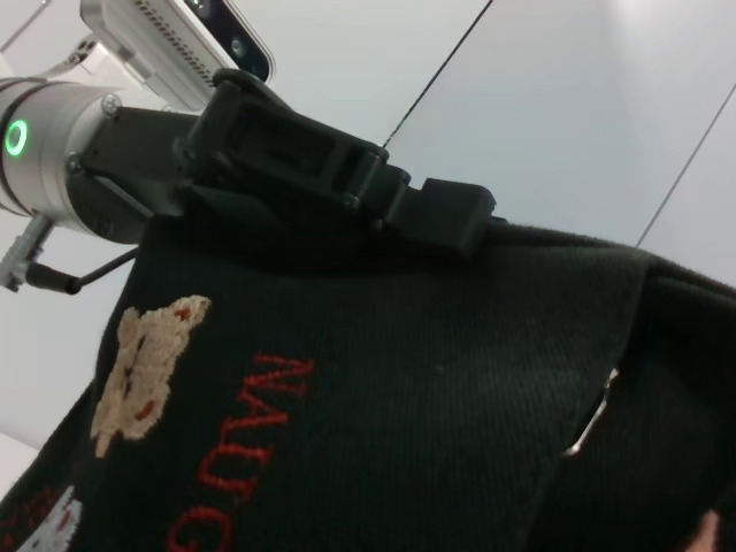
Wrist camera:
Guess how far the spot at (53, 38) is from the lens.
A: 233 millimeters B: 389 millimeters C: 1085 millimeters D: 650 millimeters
D
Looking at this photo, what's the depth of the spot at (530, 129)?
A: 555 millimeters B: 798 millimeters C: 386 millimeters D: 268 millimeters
B
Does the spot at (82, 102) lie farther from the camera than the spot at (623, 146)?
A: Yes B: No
B
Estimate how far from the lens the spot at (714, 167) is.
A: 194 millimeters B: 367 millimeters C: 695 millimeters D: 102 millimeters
C
